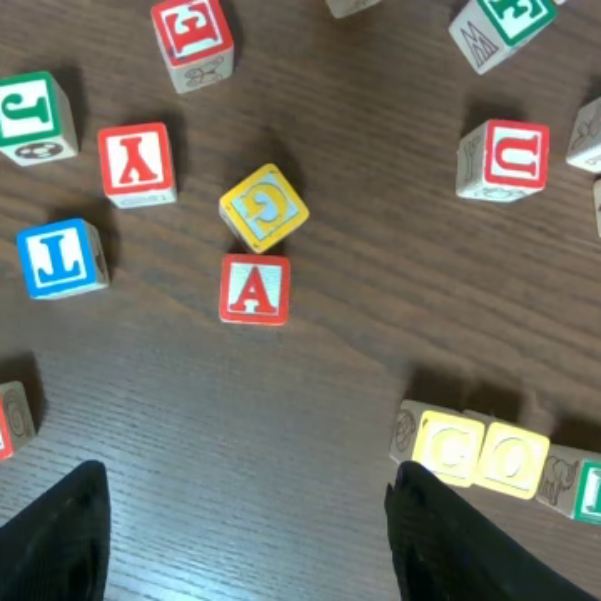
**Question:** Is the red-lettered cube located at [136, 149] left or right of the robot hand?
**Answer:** That's left.

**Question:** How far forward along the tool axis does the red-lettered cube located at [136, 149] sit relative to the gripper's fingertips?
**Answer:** Approx. 17.2 centimetres.

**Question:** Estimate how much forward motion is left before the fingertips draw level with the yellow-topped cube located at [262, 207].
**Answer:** About 16.4 centimetres.

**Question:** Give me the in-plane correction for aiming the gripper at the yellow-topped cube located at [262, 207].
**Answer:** I'd say 0.8 centimetres right and 0.3 centimetres up.

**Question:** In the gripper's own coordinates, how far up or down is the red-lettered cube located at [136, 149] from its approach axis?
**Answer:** Move the gripper 2.7 centimetres up.

